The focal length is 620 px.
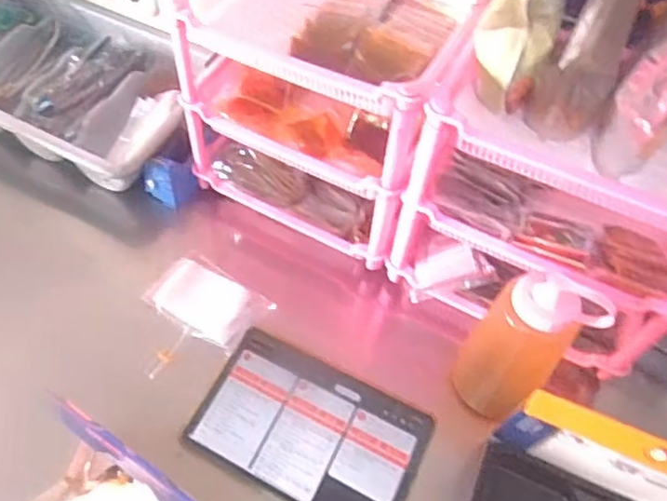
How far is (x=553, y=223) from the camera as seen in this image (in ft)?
2.48

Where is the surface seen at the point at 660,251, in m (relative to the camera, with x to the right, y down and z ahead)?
(0.353, 0.000, 0.712)

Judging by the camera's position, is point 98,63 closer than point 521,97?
No

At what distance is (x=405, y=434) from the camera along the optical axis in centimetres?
74.1

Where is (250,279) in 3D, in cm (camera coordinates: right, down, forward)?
(-13.3, 4.6, 98.6)

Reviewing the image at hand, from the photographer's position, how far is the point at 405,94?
23.02 inches

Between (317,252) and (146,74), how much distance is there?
15.86 inches

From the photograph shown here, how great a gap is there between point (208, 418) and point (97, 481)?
0.14m

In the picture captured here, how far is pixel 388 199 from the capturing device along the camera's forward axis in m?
0.71

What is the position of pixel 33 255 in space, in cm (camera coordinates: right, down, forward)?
(-42.6, 0.7, 85.2)

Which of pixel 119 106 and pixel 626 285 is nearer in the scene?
pixel 626 285

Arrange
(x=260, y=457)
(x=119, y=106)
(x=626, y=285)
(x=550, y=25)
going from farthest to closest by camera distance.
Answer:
(x=119, y=106) → (x=260, y=457) → (x=626, y=285) → (x=550, y=25)

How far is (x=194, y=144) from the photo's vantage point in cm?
83.9

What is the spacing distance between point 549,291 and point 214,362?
0.40m

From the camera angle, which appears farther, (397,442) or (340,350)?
(340,350)

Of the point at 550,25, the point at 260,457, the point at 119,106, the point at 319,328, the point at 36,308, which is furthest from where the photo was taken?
the point at 319,328

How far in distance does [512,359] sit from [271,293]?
44.6 centimetres

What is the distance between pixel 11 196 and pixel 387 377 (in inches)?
25.15

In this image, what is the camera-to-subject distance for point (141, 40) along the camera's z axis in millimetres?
984

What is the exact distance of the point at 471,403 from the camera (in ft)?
2.48

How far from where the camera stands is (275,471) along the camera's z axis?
706 millimetres

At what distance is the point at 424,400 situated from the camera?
95.2 cm

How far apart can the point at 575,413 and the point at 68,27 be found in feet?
3.02
